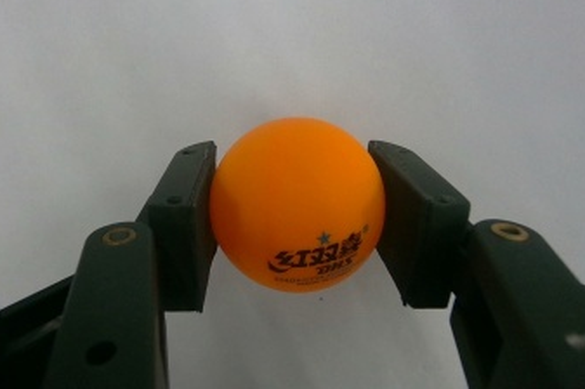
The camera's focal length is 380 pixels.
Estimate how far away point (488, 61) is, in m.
0.12
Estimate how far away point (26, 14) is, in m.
0.13
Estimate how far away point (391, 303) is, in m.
0.12
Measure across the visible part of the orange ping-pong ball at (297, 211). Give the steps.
Real size ~ 4.0 cm
Edge pixels: (297, 118), (297, 290)
Size in the image = 290 - 118 = 172 px
